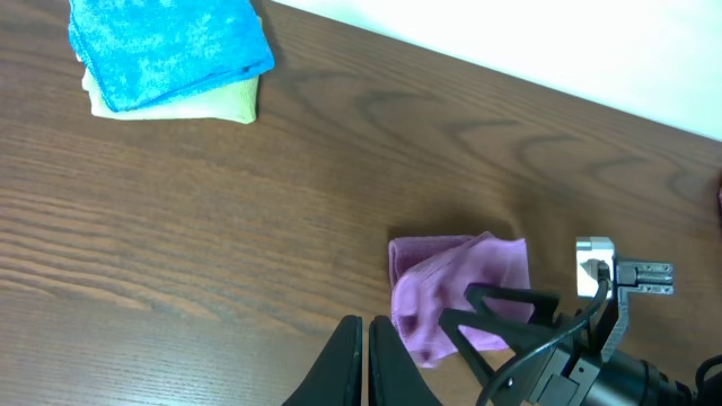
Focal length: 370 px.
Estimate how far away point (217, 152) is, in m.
0.366
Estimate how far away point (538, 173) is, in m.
0.453
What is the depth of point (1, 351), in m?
0.290
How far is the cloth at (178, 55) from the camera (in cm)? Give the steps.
True span ≈ 16.3 cm
Endpoints: (79, 55), (271, 55)
Span in pixels = 271 - 79 = 192 px
Depth = focal length × true span / span in pixels = 370 × 16.3 / 192 = 31.4 cm
